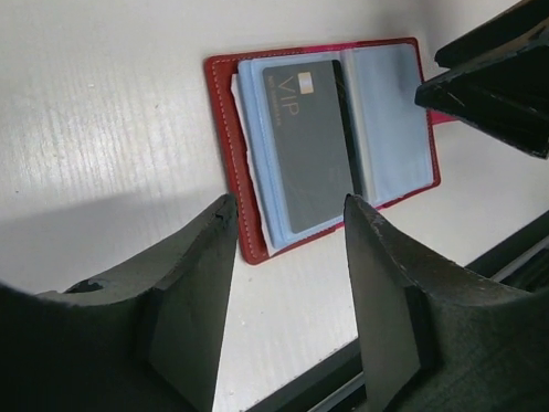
Under 20 centimetres from my fingertips to the red card holder at (221, 66)? Write 1 for yes and 0 for no.
=> 1
How far back from the lens is the black credit card at (309, 111)? (in centimetres) No need to be exact. Write numbers in words.
=> Twenty-three centimetres
Does the hand's line of travel pass the black credit card at (309, 111) at a distance of 2 centimetres or less? Write 1 for yes and 0 for no.
=> 0
